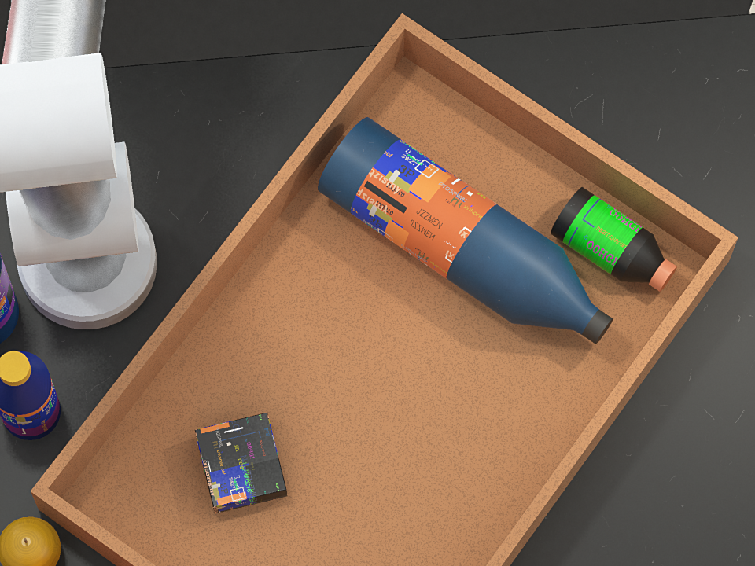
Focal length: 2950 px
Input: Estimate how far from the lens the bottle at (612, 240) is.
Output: ~2.87 metres
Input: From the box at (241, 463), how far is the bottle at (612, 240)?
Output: ~0.42 metres
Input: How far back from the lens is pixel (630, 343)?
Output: ~2.90 metres
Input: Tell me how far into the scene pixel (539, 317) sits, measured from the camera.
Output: ~2.85 metres
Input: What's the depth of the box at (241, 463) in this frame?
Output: ~2.83 metres
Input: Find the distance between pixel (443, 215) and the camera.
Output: ~2.85 metres
